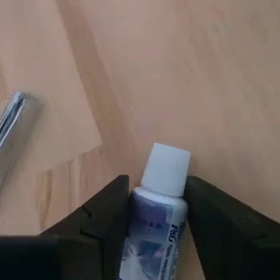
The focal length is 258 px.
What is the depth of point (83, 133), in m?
0.106
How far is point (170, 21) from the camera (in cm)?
10.1
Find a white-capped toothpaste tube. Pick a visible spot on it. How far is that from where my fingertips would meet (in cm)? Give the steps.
Where the fingertips would meet: at (164, 184), depth ~ 10.9 cm
White-capped toothpaste tube: at (154, 207), depth ~ 8.3 cm
Forward = object depth - fingertip depth = 8.3 - 10.9 = -2.6 cm
Right of the fingertips ~ -0.6 cm
Down from the fingertips ~ 0.3 cm
Distance = sqrt(forward**2 + right**2 + down**2) = sqrt((-2.6)**2 + (-0.6)**2 + 0.3**2) = 2.7 cm
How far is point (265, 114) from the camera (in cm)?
8.8
